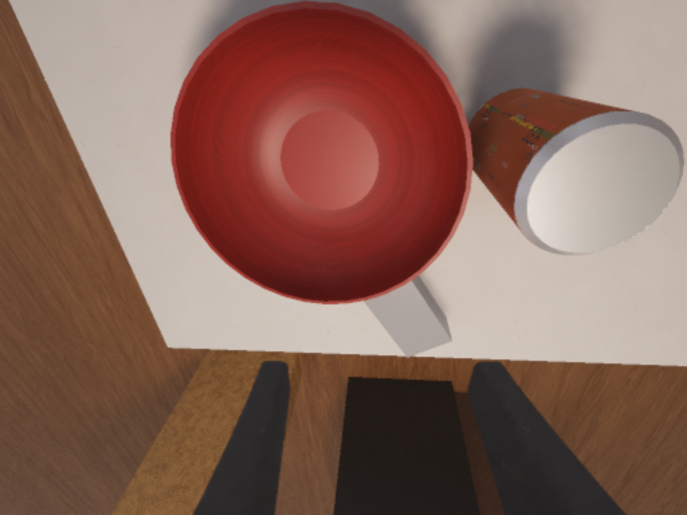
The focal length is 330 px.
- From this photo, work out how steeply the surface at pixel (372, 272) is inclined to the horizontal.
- Approximately 63°
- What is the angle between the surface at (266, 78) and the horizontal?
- Approximately 43°
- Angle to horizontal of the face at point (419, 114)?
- Approximately 47°
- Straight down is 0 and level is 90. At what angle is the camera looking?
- Approximately 32°
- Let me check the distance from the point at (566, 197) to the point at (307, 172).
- Approximately 0.19 m
